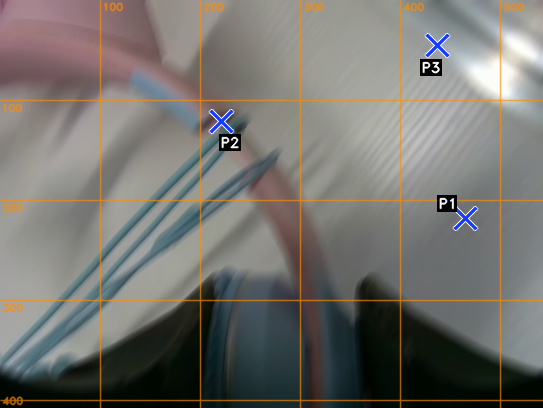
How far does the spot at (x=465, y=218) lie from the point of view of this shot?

0.189 meters

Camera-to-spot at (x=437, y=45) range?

0.190 meters

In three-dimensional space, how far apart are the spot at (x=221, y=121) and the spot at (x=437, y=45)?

0.124 meters

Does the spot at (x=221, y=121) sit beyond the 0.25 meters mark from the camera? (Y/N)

N

